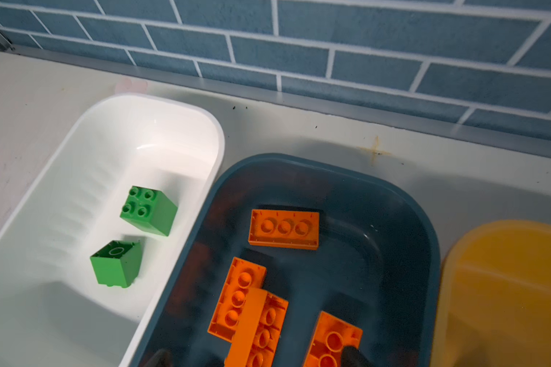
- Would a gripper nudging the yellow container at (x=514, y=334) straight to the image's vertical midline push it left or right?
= left
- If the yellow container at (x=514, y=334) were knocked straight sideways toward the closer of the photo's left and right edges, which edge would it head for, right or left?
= right
